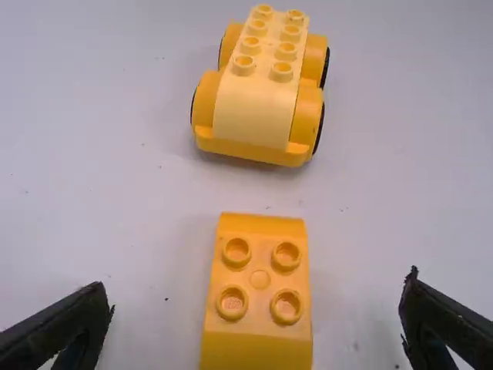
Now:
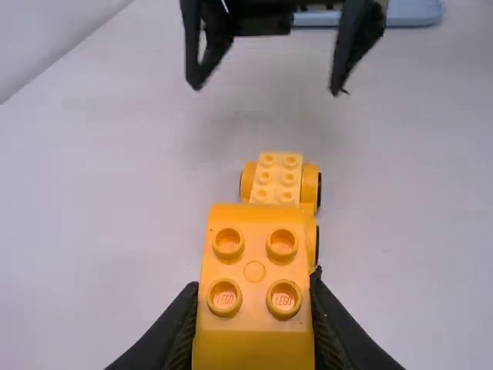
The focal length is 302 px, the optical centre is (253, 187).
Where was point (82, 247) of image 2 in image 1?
out of view
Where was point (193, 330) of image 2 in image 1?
on the gripper
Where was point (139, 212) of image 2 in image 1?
[80, 76]
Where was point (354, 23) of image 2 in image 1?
moved
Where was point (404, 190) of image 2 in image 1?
[424, 94]
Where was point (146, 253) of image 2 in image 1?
[82, 122]
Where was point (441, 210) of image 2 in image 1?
[466, 119]
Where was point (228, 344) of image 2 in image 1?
moved
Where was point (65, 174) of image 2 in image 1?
out of view
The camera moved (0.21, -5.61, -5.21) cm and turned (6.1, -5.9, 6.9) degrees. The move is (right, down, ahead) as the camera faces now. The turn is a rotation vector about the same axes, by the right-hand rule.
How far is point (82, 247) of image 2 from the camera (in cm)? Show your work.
Match in image 1: out of view, so can't triangulate
Estimated depth: about 23.0 cm
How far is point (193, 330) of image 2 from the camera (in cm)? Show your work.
Match in image 1: it moves with the camera, so can't triangulate
Estimated depth: about 7.8 cm
